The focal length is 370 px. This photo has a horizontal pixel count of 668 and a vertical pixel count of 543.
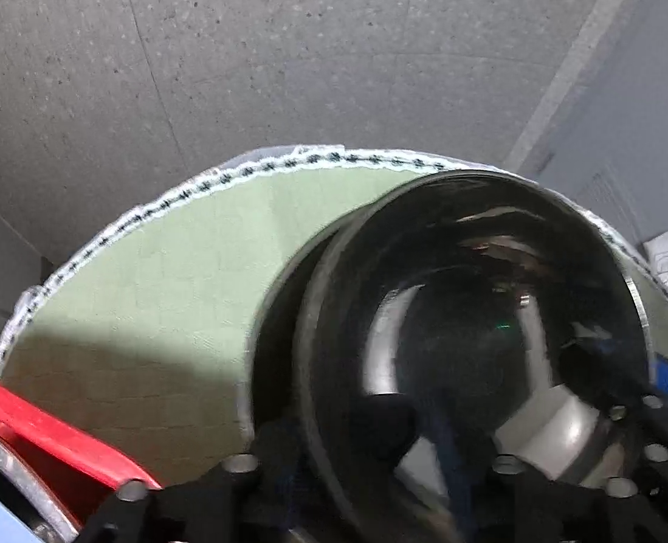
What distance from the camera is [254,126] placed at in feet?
2.760

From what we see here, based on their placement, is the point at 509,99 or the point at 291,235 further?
the point at 509,99

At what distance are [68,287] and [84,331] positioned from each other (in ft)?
0.093

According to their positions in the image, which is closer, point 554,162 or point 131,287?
point 131,287

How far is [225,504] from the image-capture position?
65 millimetres

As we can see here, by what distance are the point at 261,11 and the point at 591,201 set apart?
3.516 feet

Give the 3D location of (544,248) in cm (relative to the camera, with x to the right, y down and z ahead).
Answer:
(8.8, -1.1, 14.5)

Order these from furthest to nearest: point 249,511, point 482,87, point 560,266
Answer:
1. point 482,87
2. point 560,266
3. point 249,511

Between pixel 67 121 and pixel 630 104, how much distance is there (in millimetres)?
1390

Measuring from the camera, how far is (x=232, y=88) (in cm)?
72.7

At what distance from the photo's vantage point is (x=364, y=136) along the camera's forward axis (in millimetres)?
945

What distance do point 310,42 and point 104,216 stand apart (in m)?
0.723

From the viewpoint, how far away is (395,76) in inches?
30.86

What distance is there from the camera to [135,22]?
20.41 inches

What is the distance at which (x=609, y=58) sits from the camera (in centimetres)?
76.0

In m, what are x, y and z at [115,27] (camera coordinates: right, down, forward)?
(-0.406, -0.447, 0.511)

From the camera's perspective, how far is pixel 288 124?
858mm

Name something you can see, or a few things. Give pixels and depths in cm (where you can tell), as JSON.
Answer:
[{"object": "round green-matted table", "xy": [157, 298], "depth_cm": 19.3}, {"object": "red rack", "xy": [5, 419]}, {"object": "steel bowl", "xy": [479, 377]}]
